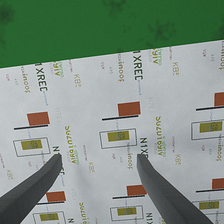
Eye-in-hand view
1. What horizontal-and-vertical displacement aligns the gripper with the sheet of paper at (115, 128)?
right 0.015 m; up 0.022 m
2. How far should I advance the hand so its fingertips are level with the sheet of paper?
0.026 m
